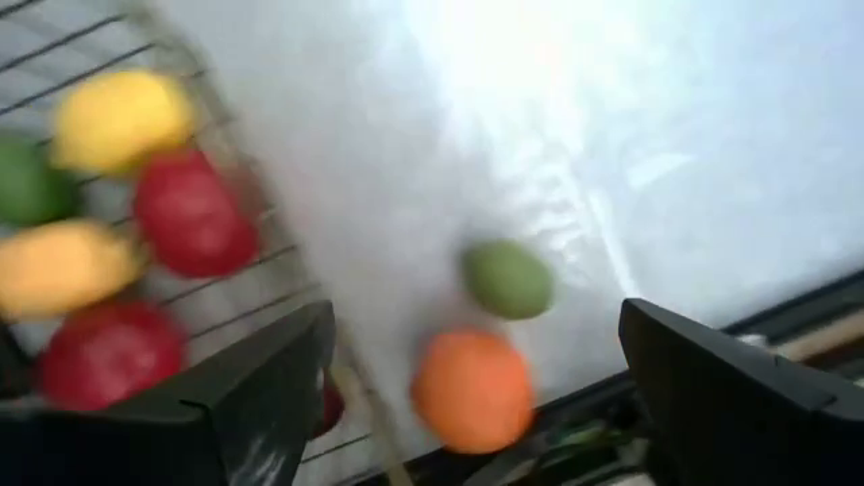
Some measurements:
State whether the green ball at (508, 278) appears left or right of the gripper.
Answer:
right
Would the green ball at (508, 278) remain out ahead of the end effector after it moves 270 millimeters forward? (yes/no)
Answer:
no
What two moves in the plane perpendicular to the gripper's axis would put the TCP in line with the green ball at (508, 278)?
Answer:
right by 30 millimeters, then down by 50 millimeters
